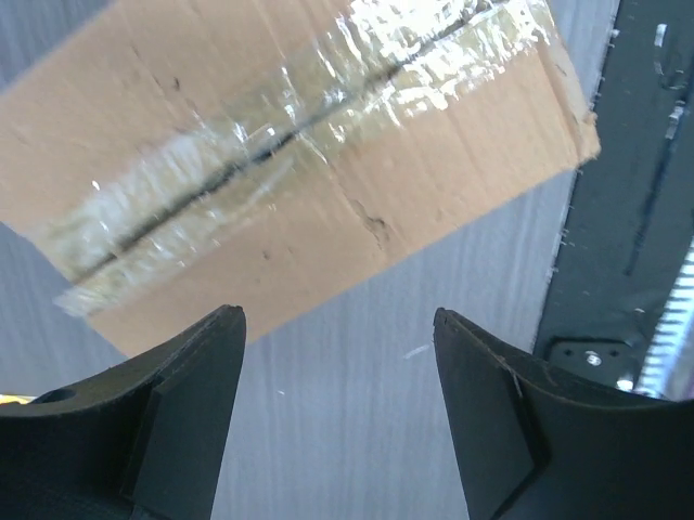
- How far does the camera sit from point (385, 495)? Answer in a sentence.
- Looking through the camera, point (385, 495) is about 437 millimeters away.
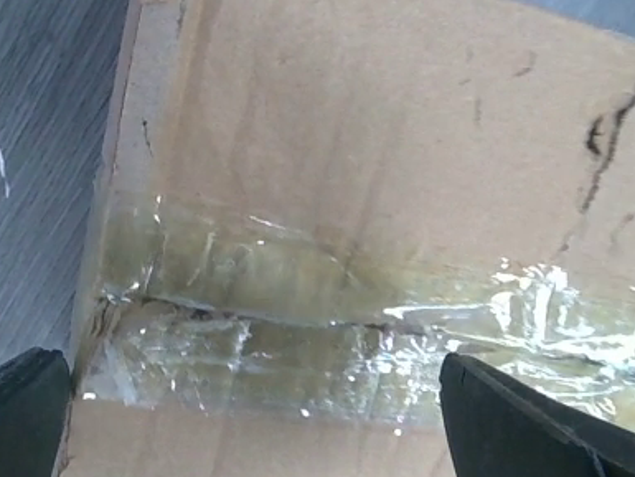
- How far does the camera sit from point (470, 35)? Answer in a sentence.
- Looking through the camera, point (470, 35) is about 141 millimeters away.
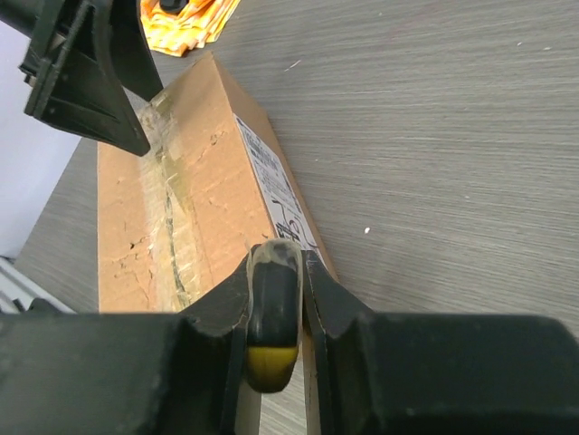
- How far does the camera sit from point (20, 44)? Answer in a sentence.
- Looking through the camera, point (20, 44) is about 602 millimeters away.
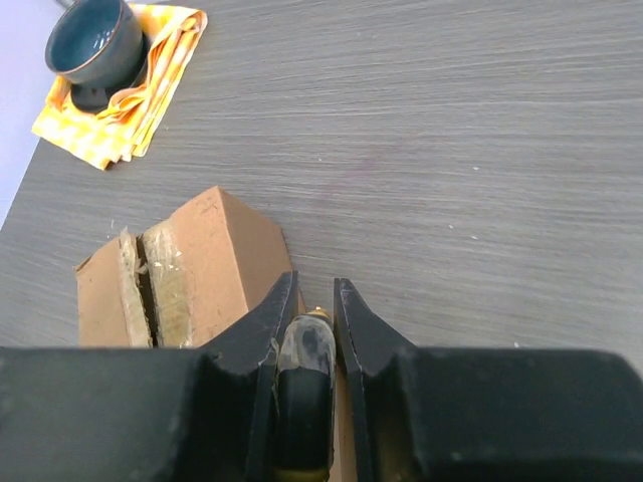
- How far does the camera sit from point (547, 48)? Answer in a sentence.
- Looking through the camera, point (547, 48) is about 352 millimeters away.
